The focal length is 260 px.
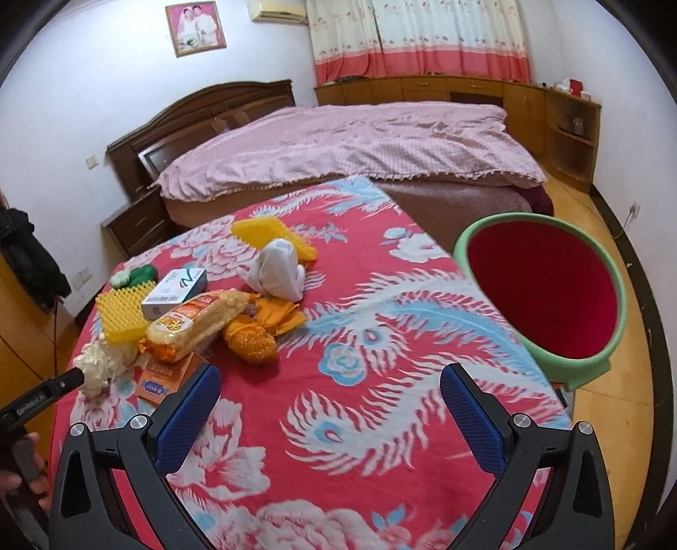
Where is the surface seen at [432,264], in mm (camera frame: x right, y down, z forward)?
(96, -25, 238)

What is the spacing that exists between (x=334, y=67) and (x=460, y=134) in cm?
288.1

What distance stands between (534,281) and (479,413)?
381 millimetres

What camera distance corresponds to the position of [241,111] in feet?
6.216

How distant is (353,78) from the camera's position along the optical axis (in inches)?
93.20

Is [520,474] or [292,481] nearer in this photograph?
[520,474]

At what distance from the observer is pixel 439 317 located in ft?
0.637

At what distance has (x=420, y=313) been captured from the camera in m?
0.200

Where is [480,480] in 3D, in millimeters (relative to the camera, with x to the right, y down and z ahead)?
(85, 109, 101)

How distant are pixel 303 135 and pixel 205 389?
1.473 meters

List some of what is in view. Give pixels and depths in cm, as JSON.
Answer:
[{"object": "pink-covered bed", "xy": [360, 144], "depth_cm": 75.5}, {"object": "orange carton", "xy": [163, 377], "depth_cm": 14.9}]

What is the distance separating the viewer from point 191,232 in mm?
432

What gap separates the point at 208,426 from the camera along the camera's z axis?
0.163 m

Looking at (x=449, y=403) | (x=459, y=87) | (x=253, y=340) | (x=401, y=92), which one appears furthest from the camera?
(x=401, y=92)

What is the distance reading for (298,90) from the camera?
8.089ft

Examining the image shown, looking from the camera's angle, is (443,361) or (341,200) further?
(341,200)

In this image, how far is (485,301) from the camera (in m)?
0.191

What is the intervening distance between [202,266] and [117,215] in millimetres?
1491
